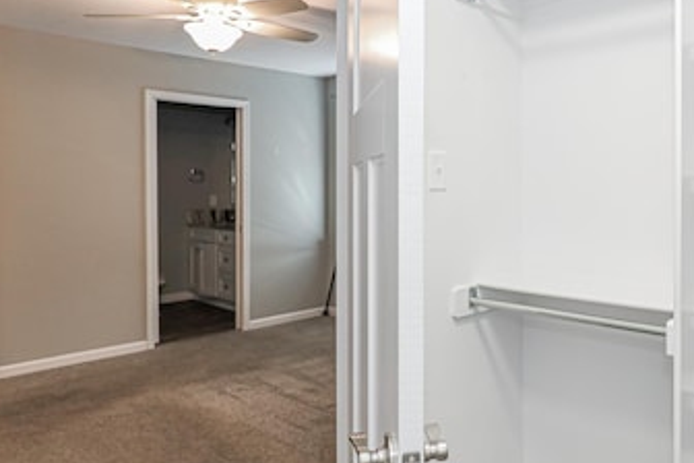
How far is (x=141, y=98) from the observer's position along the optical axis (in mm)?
5130

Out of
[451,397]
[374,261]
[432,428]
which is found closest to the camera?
[432,428]

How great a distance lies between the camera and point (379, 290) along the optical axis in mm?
1099

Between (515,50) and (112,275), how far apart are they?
13.1 feet

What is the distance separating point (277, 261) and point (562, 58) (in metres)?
4.39

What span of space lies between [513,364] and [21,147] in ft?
13.1

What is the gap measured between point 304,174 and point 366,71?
194 inches

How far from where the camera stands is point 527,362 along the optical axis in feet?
7.16

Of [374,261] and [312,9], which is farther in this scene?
[312,9]

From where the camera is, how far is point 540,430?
2163 mm

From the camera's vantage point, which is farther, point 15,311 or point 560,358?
point 15,311

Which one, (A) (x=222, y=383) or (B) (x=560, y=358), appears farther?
(A) (x=222, y=383)

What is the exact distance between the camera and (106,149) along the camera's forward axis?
5015 mm

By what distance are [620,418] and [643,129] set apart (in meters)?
0.98

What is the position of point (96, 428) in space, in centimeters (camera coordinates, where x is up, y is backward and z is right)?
(-110, -376, -136)

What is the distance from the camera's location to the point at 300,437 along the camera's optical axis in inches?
135

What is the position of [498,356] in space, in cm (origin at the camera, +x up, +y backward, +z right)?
(-45, -212, 56)

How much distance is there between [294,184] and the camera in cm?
614

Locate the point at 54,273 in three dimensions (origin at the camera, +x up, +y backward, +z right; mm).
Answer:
(-292, -4908, -2081)

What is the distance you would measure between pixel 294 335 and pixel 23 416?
6.92ft

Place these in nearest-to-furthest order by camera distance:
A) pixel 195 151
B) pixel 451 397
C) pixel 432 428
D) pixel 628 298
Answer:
pixel 432 428 < pixel 628 298 < pixel 451 397 < pixel 195 151

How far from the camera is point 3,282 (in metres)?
4.72

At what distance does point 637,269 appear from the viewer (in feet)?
5.99
